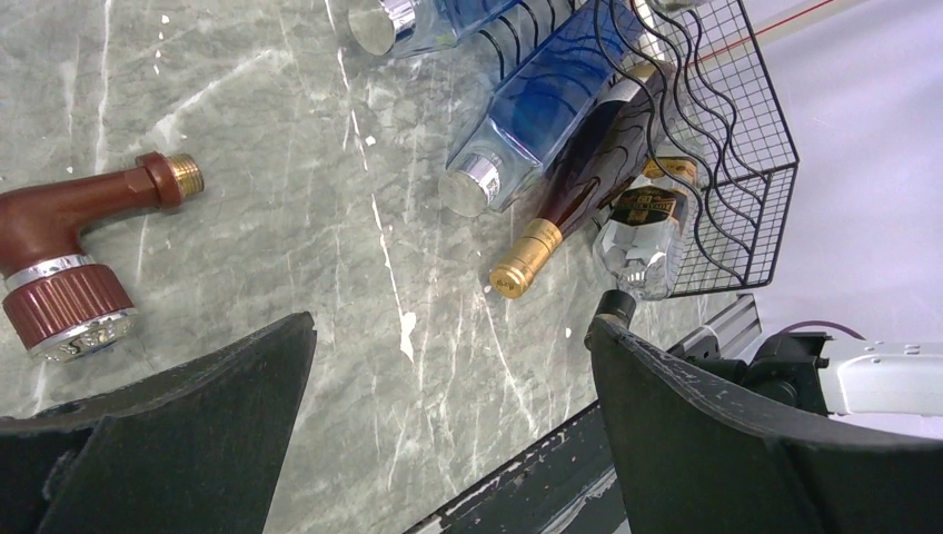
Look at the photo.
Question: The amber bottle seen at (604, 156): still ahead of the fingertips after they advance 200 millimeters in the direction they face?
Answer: Yes

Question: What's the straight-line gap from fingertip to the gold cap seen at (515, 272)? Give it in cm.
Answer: 19.6

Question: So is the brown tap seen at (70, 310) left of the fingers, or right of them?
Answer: left

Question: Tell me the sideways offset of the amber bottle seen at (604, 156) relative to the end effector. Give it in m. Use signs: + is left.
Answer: -0.120

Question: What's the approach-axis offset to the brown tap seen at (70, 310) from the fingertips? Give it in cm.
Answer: 2.2

